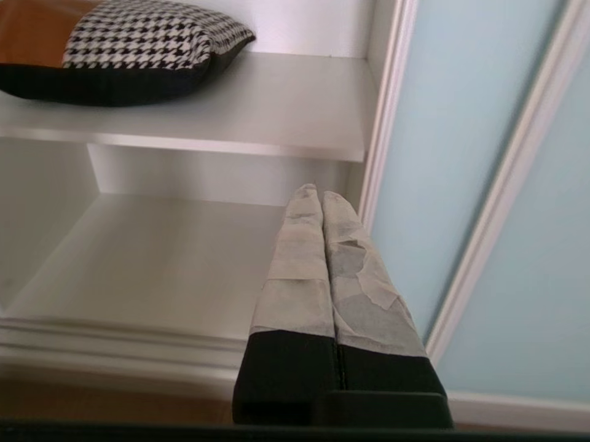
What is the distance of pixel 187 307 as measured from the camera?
916mm

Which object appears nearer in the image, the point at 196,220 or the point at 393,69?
the point at 393,69

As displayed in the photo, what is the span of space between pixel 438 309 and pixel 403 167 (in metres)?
0.279

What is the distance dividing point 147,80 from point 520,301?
63.6 centimetres

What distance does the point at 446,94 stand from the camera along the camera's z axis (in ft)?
1.472

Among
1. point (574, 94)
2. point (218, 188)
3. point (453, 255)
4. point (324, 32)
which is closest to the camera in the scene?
point (574, 94)

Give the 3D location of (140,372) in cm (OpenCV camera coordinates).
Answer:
(-31.8, 31.0, 80.1)

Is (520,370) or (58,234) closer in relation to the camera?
(520,370)

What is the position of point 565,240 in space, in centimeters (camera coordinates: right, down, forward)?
(34.8, 2.5, 52.3)

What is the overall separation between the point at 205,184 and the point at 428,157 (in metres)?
0.813

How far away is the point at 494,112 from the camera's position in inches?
17.95

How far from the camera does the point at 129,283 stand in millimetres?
955

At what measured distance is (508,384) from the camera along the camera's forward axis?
0.728 m

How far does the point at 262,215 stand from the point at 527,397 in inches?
30.19

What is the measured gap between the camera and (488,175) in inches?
19.80

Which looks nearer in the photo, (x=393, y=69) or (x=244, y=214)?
(x=393, y=69)

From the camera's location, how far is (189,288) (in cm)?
95.7

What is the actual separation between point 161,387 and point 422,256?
59.4 centimetres

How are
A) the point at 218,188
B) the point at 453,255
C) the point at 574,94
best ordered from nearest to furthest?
the point at 574,94 < the point at 453,255 < the point at 218,188

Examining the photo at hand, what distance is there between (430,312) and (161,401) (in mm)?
573

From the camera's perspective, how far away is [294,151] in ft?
1.834

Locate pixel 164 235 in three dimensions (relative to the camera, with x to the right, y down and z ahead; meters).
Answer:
(-0.363, 0.040, 1.090)

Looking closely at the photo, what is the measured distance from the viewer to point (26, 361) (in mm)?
796
